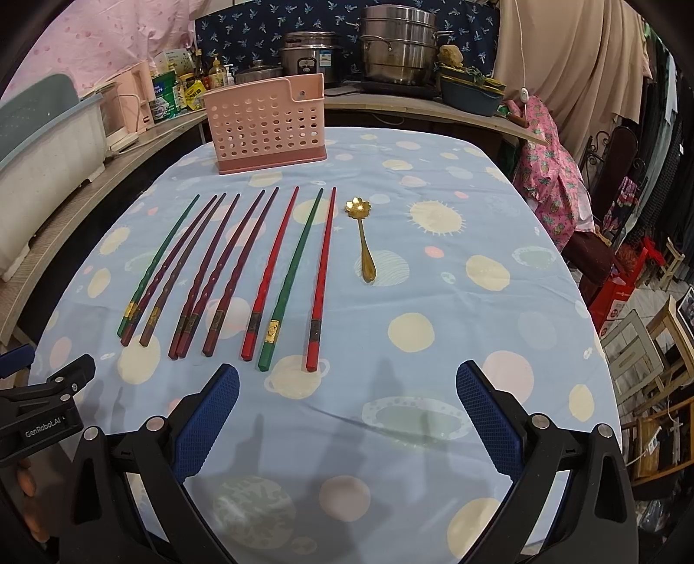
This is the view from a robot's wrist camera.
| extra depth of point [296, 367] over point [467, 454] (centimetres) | 4.4 |
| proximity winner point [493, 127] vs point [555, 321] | point [555, 321] |
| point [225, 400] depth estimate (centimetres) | 9.5 |
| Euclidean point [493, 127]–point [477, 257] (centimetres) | 66.2 |
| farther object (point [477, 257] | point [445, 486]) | point [477, 257] |
